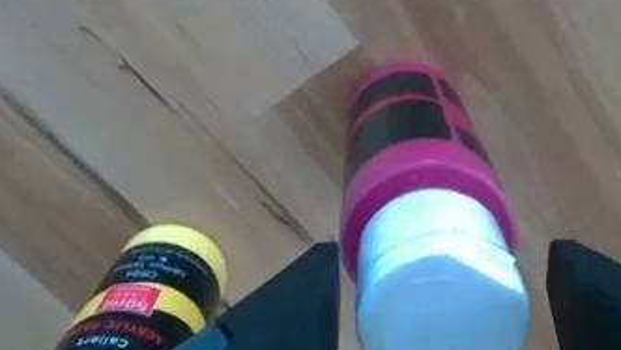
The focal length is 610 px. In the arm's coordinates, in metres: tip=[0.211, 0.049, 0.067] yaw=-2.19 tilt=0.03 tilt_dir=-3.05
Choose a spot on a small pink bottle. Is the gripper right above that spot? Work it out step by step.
Small pink bottle: pixel (425, 223)
Spot straight below the gripper: (456, 261)
Gap right in the picture ~ -0.006 m
Gap up in the picture ~ 0.014 m
Picture right, in the arm's axes = (cos(yaw), sin(yaw)) = (cos(-2.19), sin(-2.19)) = (-0.580, -0.814)
Picture up, in the arm's axes = (-sin(yaw), cos(yaw)) = (0.814, -0.580)
Move = gap right * picture right + gap up * picture up = -0.006 * (-0.580, -0.814) + 0.014 * (0.814, -0.580) = (0.015, -0.003) m
Target = tip + move = (0.211, 0.049) + (0.015, -0.003) = (0.226, 0.046) m
Distance to move = sqrt(0.015**2 + (-0.003)**2) = 0.015 m
Lined up (within 0.02 m)? 0.015 < 0.02, so yes
